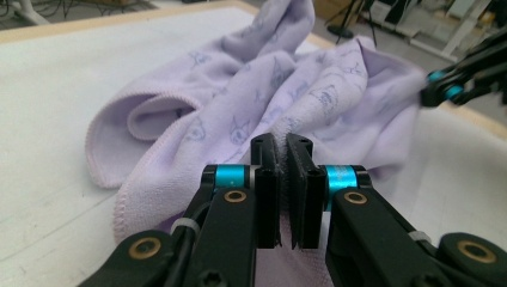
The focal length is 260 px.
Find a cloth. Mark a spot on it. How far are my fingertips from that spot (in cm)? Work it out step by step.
Where the fingertips would meet: at (275, 160), depth ≈ 11.4 cm
Cloth: at (189, 128), depth ≈ 14.8 cm
Ahead = object depth − fingertip depth = 14.8 − 11.4 = 3.4 cm
Right of the fingertips ≈ -4.6 cm
Down from the fingertips ≈ -1.6 cm
Total distance = √(ahead² + right² + down²) = √(3.4² + (-4.6)² + (-1.6)²) = 5.9 cm
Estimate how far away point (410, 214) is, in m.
0.219
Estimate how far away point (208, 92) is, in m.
0.212
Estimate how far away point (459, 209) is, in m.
0.235
